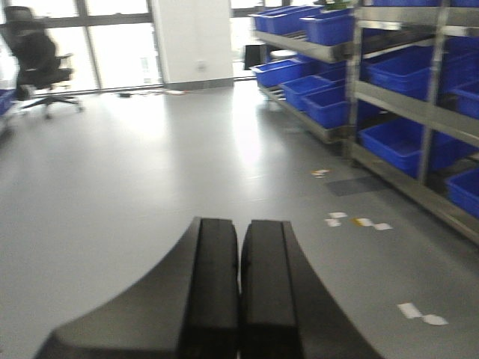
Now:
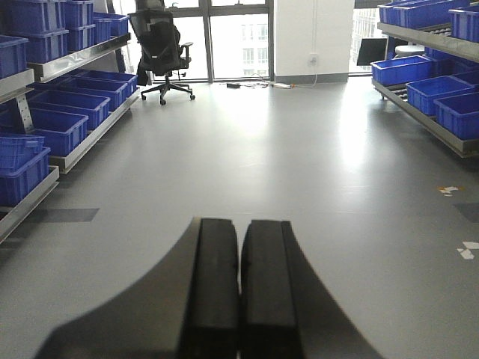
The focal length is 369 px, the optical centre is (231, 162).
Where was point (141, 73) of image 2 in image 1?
[17, 88]
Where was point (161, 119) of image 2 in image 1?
[48, 134]
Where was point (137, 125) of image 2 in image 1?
[21, 142]
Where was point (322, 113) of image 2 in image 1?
[214, 115]
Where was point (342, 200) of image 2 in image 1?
[236, 191]
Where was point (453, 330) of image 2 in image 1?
[330, 284]
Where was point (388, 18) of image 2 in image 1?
[260, 26]
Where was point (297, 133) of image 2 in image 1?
[192, 136]
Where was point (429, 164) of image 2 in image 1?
[305, 152]
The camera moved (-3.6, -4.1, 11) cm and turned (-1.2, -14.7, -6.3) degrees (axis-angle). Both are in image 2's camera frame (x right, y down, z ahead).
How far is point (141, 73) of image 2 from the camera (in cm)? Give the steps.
Same point in image 1: (17, 88)
Lens distortion: small
With the camera's turn undone = (17, 88) rotated by (1.2, 14.7, 6.3) degrees = (137, 72)
Parallax in x = 137 - 141 = -4 px, too small to triangulate
Estimated depth ≈ 426.6 cm
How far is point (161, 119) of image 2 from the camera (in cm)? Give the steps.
Same point in image 1: (48, 134)
Lens distortion: small
With the camera's turn undone = (48, 134) rotated by (1.2, 14.7, 6.3) degrees = (158, 116)
Parallax in x = 158 - 161 = -3 px, too small to triangulate
Estimated depth ≈ 362.6 cm
